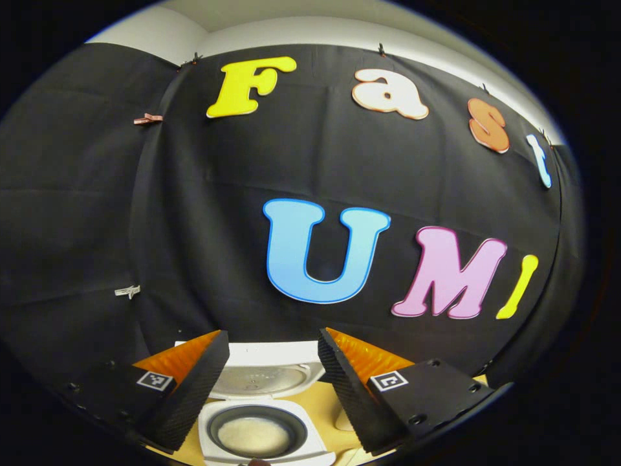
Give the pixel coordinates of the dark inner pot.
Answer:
[255,432]

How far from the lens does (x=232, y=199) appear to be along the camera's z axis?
0.56m

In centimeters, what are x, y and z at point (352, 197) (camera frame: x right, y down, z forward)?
(11.2, -10.3, 52.4)

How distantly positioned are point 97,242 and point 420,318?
104.1 cm

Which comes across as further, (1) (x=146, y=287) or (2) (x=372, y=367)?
(1) (x=146, y=287)

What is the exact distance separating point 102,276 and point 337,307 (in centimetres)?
76.8

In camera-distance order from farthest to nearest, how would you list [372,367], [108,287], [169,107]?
[169,107] > [108,287] > [372,367]

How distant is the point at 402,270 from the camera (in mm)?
511

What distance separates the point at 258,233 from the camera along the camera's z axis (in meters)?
0.56

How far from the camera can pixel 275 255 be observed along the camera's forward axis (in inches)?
22.07

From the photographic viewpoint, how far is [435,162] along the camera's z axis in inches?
18.74

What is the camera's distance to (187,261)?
1.850ft

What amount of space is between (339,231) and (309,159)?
230mm

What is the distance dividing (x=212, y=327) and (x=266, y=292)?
0.870 ft

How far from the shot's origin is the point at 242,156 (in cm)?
53.8

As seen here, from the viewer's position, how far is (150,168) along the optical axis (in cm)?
52.5

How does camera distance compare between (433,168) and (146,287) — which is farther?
(146,287)

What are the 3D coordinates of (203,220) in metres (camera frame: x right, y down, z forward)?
(-0.314, -0.044, 0.551)
